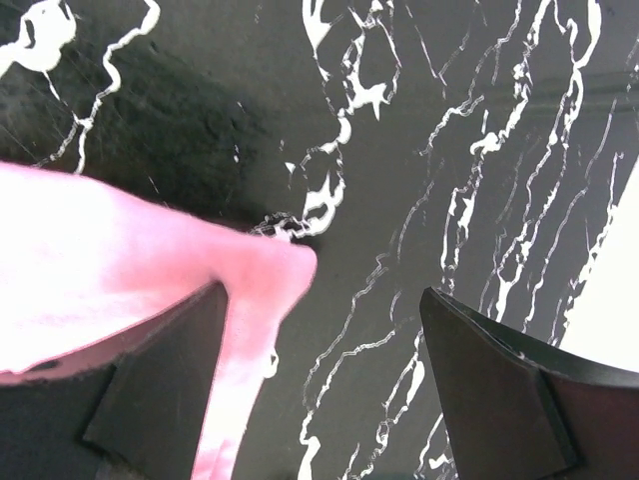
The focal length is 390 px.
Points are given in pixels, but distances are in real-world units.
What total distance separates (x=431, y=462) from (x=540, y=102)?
235 millimetres

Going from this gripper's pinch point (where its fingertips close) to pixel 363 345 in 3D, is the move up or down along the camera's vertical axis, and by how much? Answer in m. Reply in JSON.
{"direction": "down", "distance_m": 0.032}

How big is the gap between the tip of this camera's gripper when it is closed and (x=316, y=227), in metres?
0.033

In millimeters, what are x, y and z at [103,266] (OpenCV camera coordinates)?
(-70, 7, 124)

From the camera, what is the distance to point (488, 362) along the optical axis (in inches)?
3.36

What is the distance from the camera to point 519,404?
2.83 inches

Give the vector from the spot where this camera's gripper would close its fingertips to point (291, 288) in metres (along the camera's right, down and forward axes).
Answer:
(-0.012, -0.001, 0.011)

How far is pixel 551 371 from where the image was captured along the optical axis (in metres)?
0.070

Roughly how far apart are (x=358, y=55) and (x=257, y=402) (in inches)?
6.14

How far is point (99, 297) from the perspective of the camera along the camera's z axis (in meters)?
0.127

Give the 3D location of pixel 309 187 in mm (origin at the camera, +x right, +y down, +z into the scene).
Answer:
(-6, -24, 162)

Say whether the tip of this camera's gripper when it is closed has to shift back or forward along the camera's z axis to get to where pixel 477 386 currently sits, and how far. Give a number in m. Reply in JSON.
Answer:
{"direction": "back", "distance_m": 0.057}

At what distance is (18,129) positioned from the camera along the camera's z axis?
11.1 cm

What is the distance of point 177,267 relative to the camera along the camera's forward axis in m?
0.136

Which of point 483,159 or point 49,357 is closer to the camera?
point 49,357

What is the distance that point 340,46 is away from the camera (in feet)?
0.504

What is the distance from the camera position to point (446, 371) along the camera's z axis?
11.4cm

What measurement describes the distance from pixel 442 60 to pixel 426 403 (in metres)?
0.192

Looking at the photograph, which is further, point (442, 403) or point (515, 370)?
point (442, 403)

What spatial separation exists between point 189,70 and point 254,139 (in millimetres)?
31

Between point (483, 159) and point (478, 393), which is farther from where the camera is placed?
point (483, 159)

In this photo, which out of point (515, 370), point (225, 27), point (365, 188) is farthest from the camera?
point (365, 188)

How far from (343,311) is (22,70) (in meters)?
0.148

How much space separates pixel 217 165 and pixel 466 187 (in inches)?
5.26

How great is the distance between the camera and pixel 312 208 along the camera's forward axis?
166mm

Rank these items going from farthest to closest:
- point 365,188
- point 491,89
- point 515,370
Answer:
point 491,89 > point 365,188 > point 515,370

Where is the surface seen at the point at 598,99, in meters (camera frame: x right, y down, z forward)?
(0.177, -0.093, 0.248)
